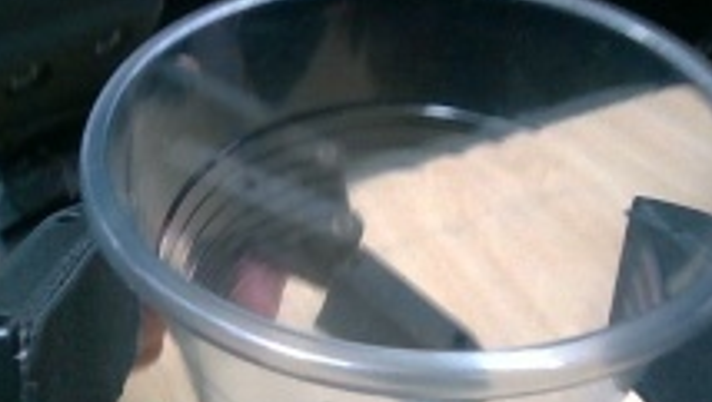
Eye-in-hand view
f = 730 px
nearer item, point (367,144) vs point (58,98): point (367,144)
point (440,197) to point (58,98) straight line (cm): 8
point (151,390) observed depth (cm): 35
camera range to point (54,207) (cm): 15
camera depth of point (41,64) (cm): 14
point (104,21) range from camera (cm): 14
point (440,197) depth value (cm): 13
